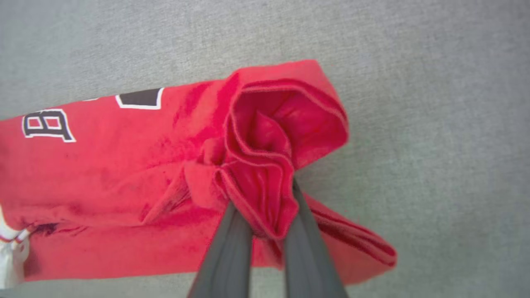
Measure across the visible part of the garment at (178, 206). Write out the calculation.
Actual span ~ 13.6 cm
Endpoints: (164, 87), (186, 272)
Span in pixels = sqrt((186 - 164)**2 + (272 - 87)**2) = 186 px
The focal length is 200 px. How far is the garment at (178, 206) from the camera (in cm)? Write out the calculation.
Depth = focal length * actual span / span in pixels = 200 * 13.6 / 186 = 14.6 cm
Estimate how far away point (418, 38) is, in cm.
12.2
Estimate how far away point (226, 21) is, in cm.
14.7
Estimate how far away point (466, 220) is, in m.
0.113
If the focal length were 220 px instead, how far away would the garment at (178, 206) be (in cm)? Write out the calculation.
Depth = focal length * actual span / span in pixels = 220 * 13.6 / 186 = 16.1 cm
